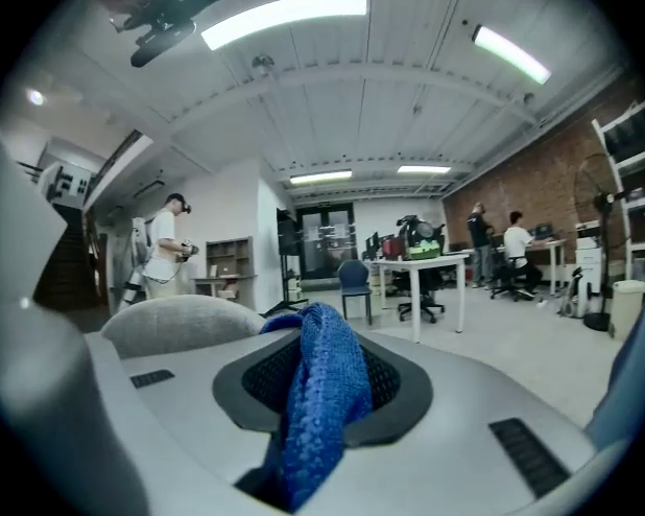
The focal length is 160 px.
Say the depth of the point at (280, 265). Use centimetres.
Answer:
328.9
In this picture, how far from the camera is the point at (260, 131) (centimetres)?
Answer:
197.9
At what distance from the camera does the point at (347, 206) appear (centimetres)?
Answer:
487.2
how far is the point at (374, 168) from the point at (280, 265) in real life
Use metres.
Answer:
2.931
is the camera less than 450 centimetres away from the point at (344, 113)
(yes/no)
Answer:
yes
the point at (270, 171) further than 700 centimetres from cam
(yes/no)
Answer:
no
